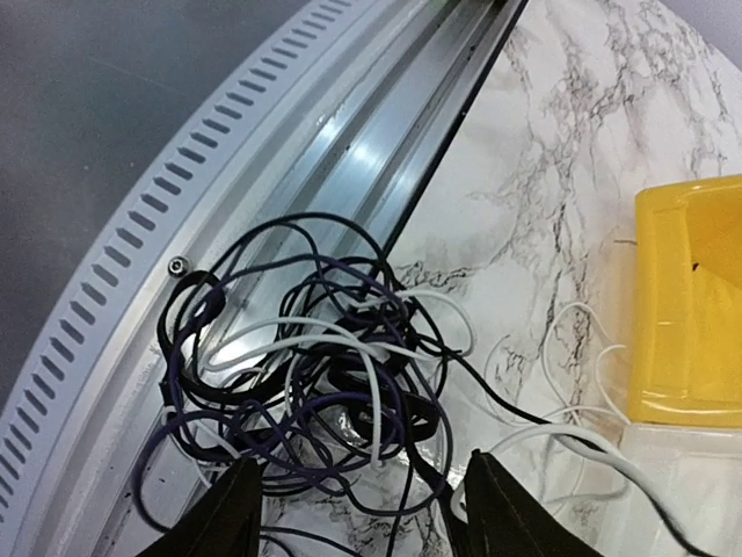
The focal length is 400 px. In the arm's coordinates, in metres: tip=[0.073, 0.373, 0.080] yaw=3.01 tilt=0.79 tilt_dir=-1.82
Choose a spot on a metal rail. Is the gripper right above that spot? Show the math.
Metal rail: at (349, 152)
Where the gripper would land: (346, 453)
Gap right in the picture ≈ 0.000 m
Gap up in the picture ≈ 0.141 m
Picture right, in the arm's axes = (cos(yaw), sin(yaw)) = (cos(3.01), sin(3.01)) = (-0.991, 0.131)
Picture up, in the arm's axes = (-sin(yaw), cos(yaw)) = (-0.131, -0.991)
Move = gap right × picture right + gap up × picture up = 0.000 × (-0.991, 0.131) + 0.141 × (-0.131, -0.991) = (-0.018, -0.140) m
Target = tip + move = (0.073, 0.373) + (-0.018, -0.140) = (0.055, 0.233) m
Distance to move = √((-0.018)² + (-0.140)²) = 0.141 m
Lined up (within 0.02 m)? 0.141 ≥ 0.02, so no
